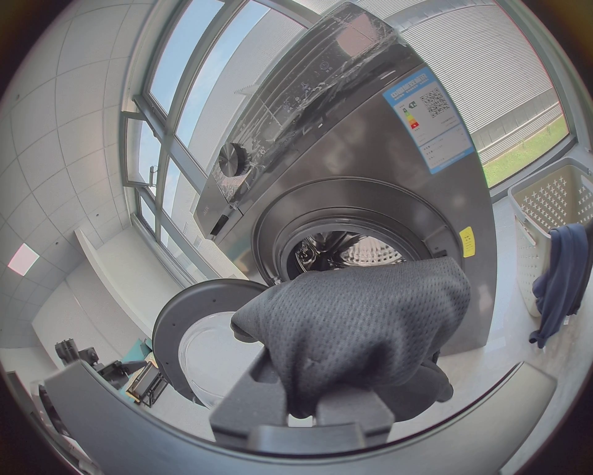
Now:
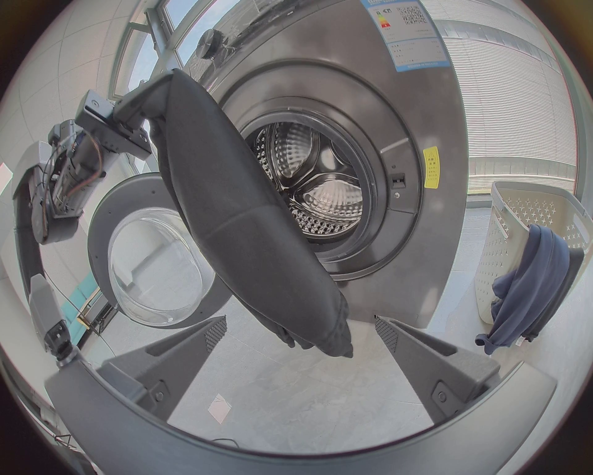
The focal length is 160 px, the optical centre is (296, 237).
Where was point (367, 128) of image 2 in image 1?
[409, 224]
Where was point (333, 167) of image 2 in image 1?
hidden
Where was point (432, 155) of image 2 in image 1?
[467, 233]
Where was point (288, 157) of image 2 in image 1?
hidden
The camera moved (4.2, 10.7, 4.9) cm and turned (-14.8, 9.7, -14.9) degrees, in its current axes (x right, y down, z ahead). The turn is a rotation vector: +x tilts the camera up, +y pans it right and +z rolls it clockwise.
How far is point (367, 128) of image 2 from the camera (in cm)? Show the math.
Same point in image 1: (409, 224)
Lens distortion: too large to triangulate
Depth by eye ≈ 17.3 cm
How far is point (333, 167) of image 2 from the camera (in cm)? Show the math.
Same point in image 1: hidden, so can't triangulate
Depth by eye ≈ 51.1 cm
